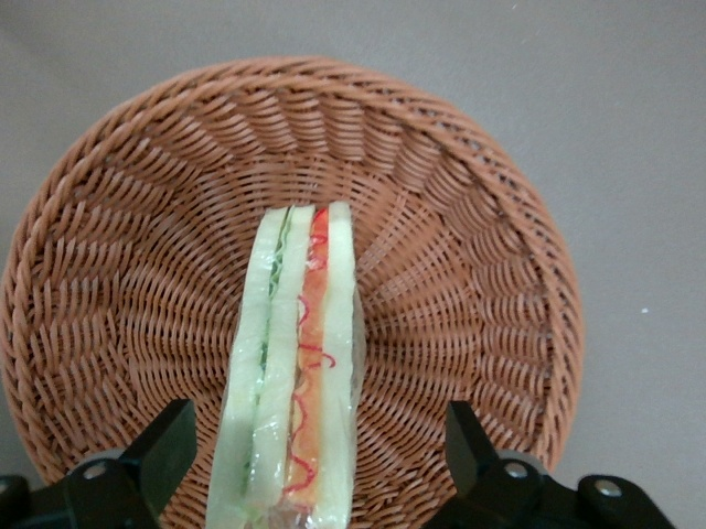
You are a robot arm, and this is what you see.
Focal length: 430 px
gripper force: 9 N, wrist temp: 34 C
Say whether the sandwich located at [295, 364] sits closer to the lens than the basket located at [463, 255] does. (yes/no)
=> Yes.
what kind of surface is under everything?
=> a plain grey surface
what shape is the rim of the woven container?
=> roughly circular
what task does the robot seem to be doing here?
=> It seems to be picking up a wrapped sandwich from a basket or placing it there.
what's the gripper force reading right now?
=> The gripper force reads 9 N.
